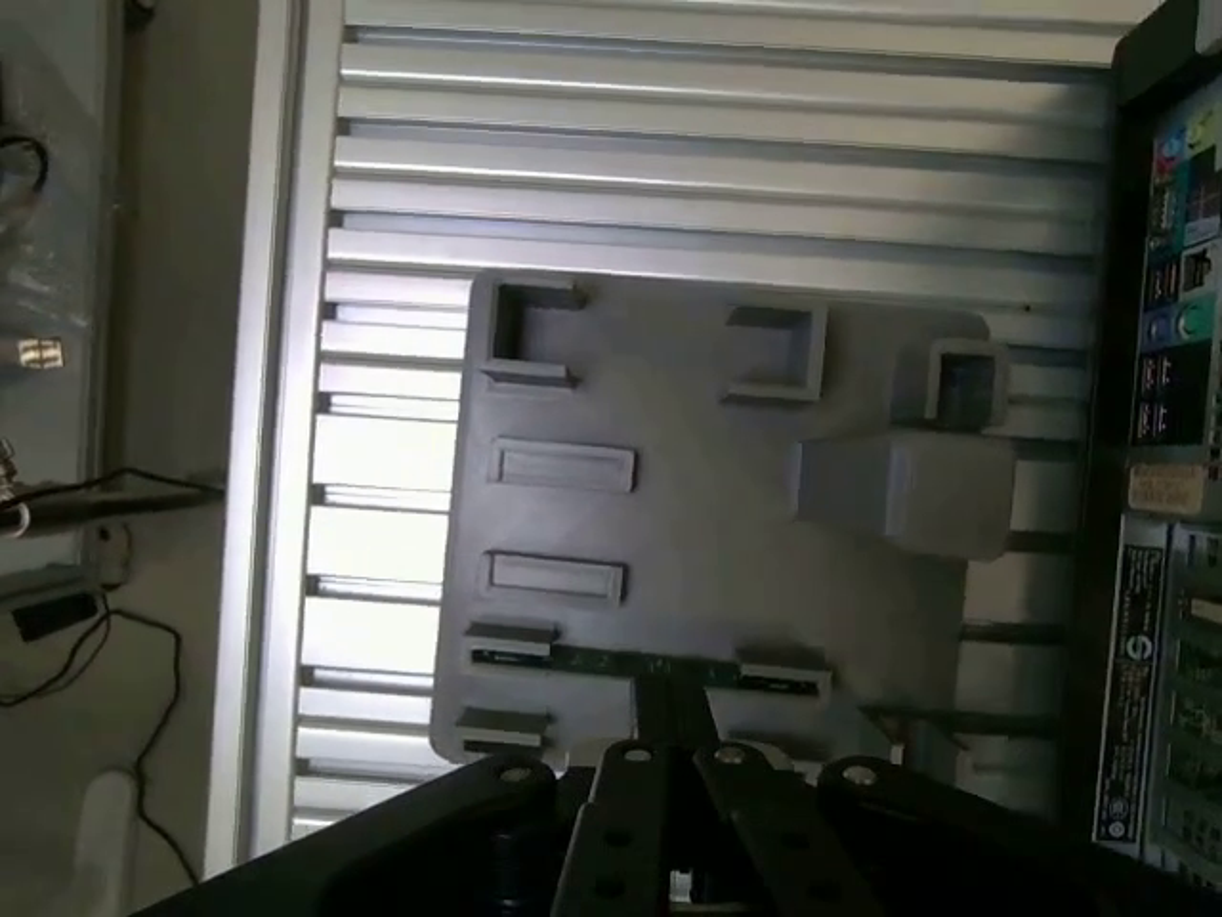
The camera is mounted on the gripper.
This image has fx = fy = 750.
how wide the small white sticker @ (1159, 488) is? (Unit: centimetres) 1.8
